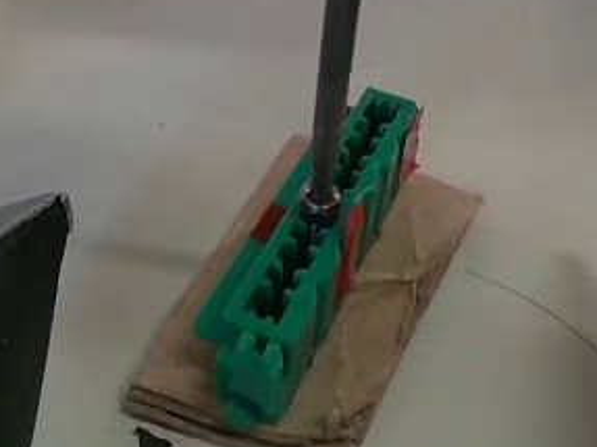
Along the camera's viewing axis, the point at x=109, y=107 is 13.5 cm out.
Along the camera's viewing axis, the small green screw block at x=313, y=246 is 9.6 cm out.
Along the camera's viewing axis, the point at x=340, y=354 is 10.3 cm out.
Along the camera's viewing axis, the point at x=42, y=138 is 12.9 cm out.
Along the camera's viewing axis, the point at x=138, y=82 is 14.0 cm out.
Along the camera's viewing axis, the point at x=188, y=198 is 12.3 cm out.
